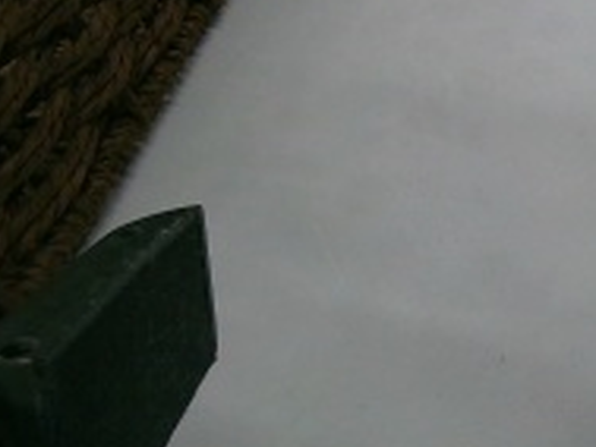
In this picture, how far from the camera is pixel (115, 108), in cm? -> around 19.5 centimetres
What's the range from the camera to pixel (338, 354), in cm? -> around 16.6 centimetres
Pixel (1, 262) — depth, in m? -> around 0.166 metres
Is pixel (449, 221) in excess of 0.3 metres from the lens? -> no
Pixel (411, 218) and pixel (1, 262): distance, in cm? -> around 9.6 centimetres
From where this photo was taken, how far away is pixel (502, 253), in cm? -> around 17.4 centimetres
